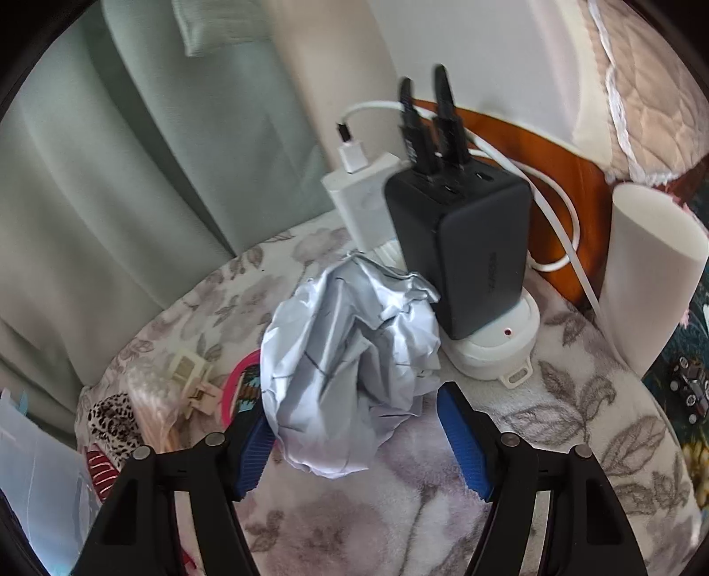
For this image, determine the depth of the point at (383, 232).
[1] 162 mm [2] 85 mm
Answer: 1
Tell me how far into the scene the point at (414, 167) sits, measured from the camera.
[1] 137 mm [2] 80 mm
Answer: 2
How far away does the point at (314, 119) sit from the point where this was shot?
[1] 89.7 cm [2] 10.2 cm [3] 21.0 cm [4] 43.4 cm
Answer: 3
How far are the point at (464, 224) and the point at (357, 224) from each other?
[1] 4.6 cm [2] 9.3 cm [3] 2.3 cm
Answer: 2
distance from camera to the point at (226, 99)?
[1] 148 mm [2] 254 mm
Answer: 1
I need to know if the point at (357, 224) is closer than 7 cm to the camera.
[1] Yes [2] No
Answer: 2
